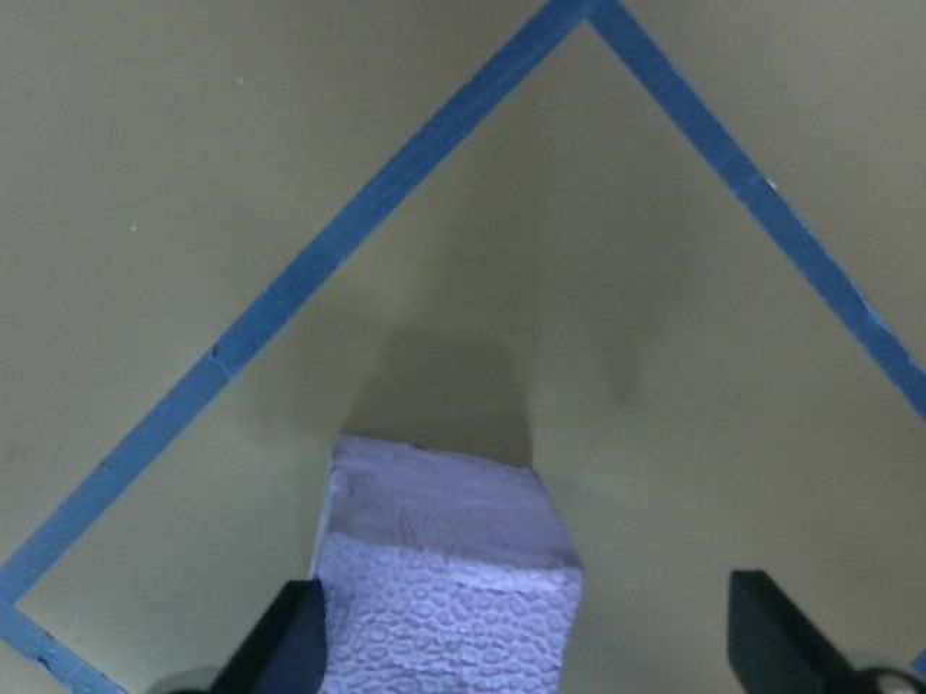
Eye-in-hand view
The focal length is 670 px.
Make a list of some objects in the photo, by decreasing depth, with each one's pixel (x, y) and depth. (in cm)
- blue tape: [20, 632], 19.1 cm
- blue tape: [611, 20], 18.1 cm
- blue tape: [557, 19], 18.0 cm
- purple block: [440, 573], 13.7 cm

